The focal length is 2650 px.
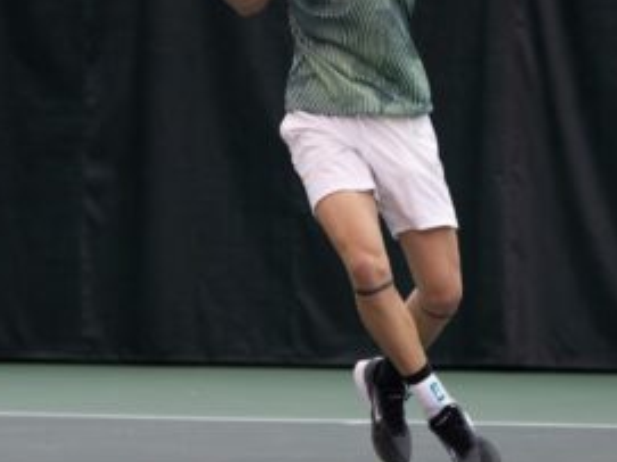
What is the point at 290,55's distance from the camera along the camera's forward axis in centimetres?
1177

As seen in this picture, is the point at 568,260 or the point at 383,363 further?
the point at 568,260

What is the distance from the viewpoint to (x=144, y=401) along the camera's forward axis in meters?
9.60

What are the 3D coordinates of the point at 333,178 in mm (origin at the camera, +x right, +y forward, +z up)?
(60, 6374, 126)

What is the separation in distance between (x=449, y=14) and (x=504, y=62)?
13.1 inches

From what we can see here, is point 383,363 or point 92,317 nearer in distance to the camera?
point 383,363

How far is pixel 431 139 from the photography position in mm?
6579

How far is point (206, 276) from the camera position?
12.0 m

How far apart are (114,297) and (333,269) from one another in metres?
1.11

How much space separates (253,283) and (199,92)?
901 millimetres

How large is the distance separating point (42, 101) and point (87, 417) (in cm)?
386

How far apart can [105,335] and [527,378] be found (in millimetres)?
2223

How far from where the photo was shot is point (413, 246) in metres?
6.55

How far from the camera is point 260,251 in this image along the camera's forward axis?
11.9 m

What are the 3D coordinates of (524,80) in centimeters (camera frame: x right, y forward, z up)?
(93, 1133, 64)

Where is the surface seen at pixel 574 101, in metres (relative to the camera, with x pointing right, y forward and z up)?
(1.13, 11.24, 0.55)

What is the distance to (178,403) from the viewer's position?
9.45 m

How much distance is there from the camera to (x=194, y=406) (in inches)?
367

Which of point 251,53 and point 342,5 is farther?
point 251,53

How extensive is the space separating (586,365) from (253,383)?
4.92ft

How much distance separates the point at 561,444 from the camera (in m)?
7.47
